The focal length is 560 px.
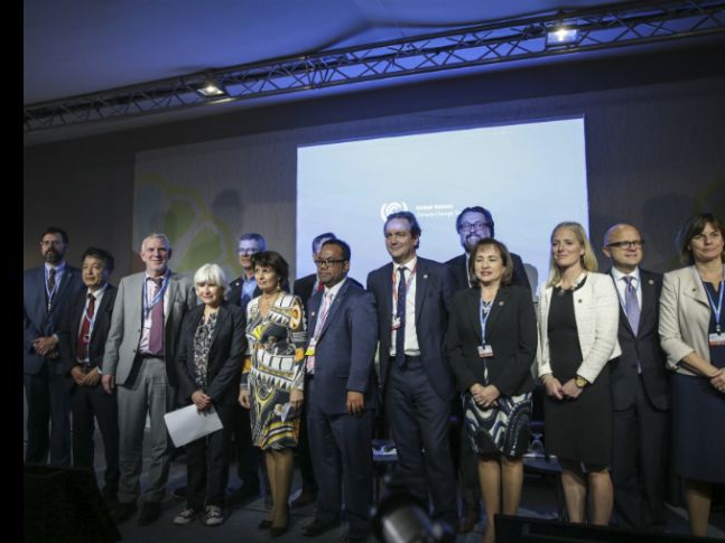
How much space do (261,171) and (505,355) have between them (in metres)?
4.24

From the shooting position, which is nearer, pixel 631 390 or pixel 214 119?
pixel 631 390

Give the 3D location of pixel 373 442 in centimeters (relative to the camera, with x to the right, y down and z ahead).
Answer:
(7, 109, 352)

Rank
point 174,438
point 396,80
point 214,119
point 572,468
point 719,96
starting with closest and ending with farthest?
point 572,468, point 174,438, point 719,96, point 396,80, point 214,119

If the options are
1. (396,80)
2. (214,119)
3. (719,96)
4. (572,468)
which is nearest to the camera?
(572,468)

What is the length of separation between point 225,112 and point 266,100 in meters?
0.66

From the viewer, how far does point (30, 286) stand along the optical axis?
440 centimetres

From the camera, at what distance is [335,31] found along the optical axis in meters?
4.63

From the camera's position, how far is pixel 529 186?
4810 mm

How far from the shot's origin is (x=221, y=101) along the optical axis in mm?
5452

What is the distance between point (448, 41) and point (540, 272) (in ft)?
7.03

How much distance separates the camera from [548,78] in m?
5.07

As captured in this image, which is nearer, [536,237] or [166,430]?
[166,430]

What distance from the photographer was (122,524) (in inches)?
135

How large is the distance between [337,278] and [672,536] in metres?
2.26

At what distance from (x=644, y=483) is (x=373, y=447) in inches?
60.8

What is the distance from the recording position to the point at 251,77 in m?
5.46

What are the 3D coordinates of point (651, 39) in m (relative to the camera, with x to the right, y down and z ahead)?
(2.19, -1.75, 4.11)

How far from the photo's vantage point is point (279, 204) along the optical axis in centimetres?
611

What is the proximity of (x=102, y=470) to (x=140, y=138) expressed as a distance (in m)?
4.20

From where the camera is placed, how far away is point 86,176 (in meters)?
7.32

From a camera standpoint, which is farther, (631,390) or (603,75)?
(603,75)

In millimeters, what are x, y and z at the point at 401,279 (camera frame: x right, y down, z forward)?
(229, 46, 3224)
